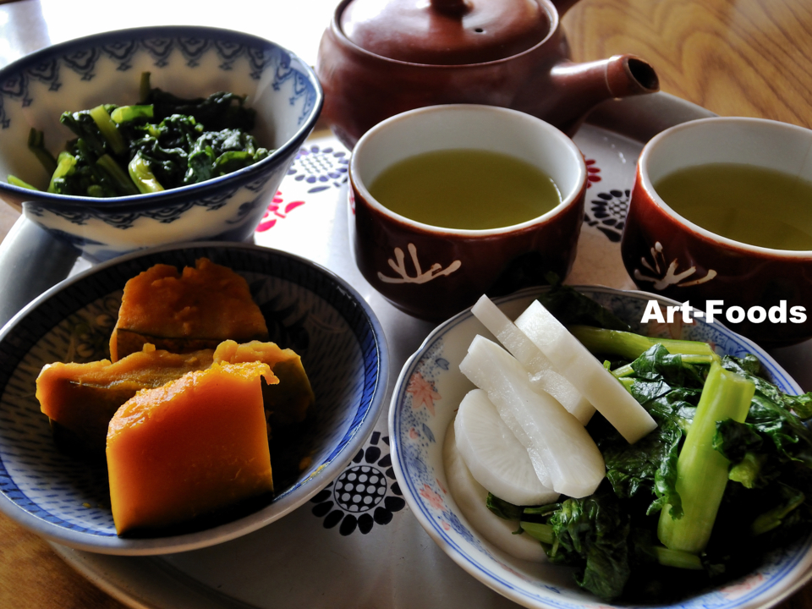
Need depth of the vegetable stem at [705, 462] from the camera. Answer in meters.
0.277 m.
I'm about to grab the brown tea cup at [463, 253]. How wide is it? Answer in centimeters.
8.9 cm.
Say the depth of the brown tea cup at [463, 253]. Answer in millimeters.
338 mm.
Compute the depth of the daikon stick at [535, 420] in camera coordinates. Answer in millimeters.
308 mm.
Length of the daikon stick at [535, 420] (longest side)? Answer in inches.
2.4 in.
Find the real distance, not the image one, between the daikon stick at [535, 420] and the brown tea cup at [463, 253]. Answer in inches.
2.6 in.
